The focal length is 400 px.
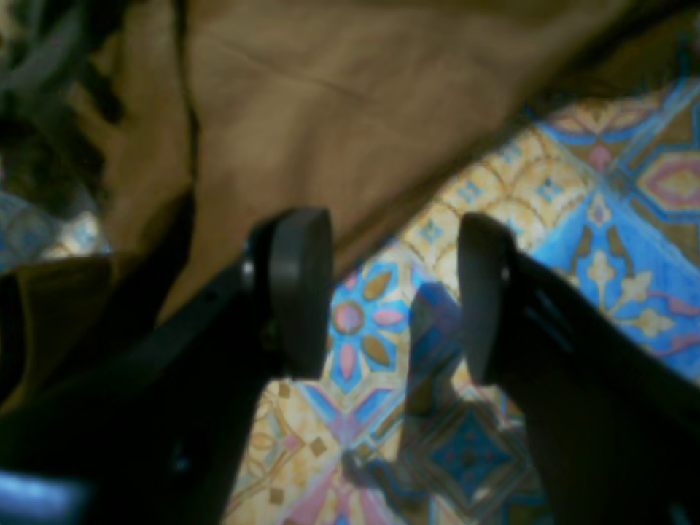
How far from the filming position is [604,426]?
0.059m

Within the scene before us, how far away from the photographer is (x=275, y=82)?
0.707ft

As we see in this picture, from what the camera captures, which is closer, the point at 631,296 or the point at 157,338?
the point at 157,338

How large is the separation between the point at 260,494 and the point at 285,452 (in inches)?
0.98

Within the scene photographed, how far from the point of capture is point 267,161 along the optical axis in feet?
0.705

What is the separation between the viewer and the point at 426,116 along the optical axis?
0.192 metres

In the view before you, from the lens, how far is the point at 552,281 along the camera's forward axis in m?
0.078

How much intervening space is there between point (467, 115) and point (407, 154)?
0.109 ft

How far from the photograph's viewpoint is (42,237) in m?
0.253

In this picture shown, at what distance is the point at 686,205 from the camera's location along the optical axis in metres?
0.174

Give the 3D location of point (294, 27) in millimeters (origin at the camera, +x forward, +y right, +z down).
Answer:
(211, -28, -123)

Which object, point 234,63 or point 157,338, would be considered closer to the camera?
point 157,338

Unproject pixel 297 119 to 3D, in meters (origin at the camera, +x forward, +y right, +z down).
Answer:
(0.212, -0.027, -0.074)

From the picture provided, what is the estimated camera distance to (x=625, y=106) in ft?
0.607

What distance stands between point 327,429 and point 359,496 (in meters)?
0.035

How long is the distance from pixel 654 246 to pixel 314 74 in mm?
187

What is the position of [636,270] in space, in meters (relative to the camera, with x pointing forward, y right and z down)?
(0.176, 0.135, 0.004)

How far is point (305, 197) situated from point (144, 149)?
0.095m

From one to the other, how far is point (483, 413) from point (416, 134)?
0.456ft

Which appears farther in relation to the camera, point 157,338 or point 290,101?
point 290,101

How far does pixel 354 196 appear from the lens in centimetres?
20.2
